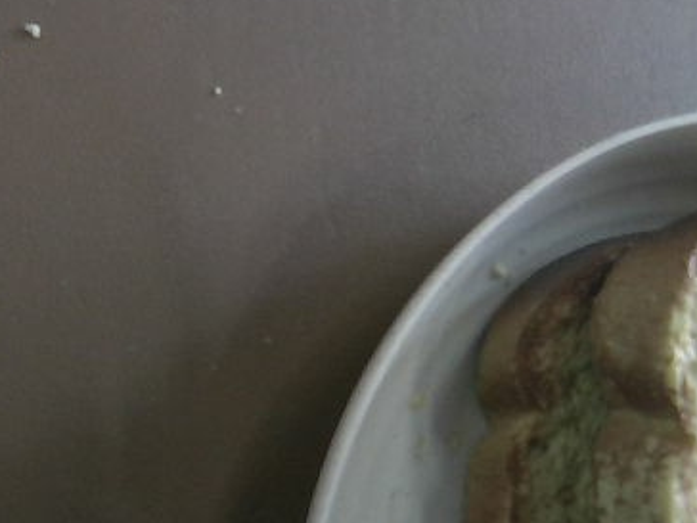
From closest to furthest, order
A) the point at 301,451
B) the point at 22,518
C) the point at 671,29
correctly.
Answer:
1. the point at 22,518
2. the point at 301,451
3. the point at 671,29

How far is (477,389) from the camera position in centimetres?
17.8

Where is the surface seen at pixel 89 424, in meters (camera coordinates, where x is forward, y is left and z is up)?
(0.157, 0.047, -0.029)

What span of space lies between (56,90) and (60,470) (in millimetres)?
68

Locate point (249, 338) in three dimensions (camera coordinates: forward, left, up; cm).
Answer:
(16.9, 1.9, -1.5)

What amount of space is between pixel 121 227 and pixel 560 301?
0.270 ft

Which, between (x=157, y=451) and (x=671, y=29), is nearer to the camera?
(x=157, y=451)

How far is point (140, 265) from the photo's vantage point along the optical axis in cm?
16.2

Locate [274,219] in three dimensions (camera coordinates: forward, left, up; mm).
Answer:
(172, 14, 8)

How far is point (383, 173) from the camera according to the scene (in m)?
0.182

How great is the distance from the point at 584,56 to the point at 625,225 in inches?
1.56

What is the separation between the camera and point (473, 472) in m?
0.175

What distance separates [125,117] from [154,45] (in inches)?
0.59

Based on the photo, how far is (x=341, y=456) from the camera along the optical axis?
6.34 inches

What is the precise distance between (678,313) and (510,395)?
3.4 cm

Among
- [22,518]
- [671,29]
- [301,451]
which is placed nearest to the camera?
[22,518]

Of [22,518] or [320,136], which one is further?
[320,136]

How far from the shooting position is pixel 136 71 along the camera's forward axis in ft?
0.532

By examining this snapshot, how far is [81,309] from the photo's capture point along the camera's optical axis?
6.18 inches

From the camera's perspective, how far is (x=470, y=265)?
17.0 cm

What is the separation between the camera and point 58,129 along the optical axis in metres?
0.156

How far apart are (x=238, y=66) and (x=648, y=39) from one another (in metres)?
0.098

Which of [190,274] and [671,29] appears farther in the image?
[671,29]
